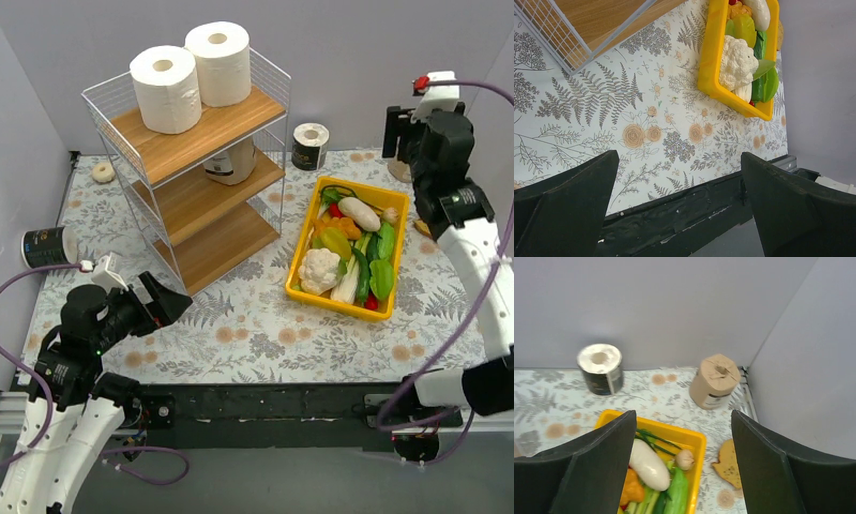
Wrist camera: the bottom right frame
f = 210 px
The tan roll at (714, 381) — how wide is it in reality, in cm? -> Approx. 9.8 cm.
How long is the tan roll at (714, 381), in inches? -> Approx. 6.0 in.
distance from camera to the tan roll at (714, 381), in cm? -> Approx. 50.3 cm.
